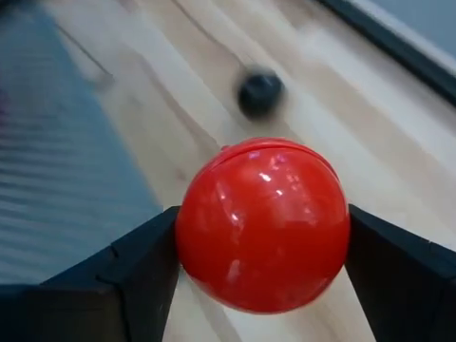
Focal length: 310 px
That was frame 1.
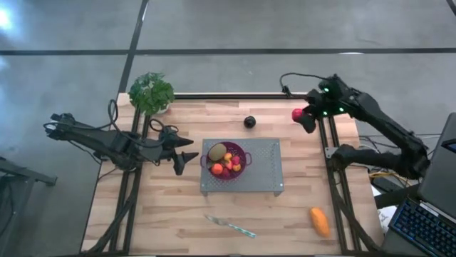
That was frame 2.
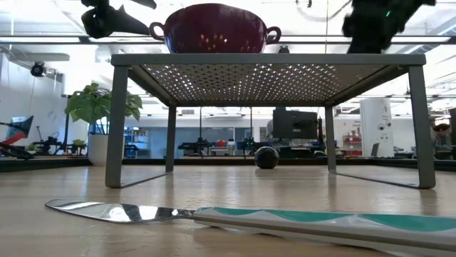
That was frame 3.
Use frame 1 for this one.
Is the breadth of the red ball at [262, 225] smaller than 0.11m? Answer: Yep
